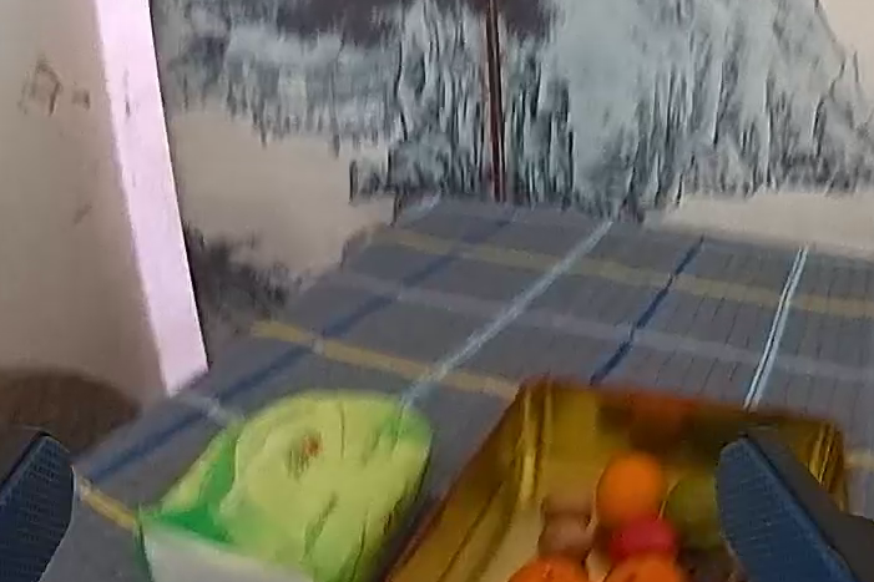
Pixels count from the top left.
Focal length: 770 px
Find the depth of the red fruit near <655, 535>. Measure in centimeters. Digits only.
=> 31.0
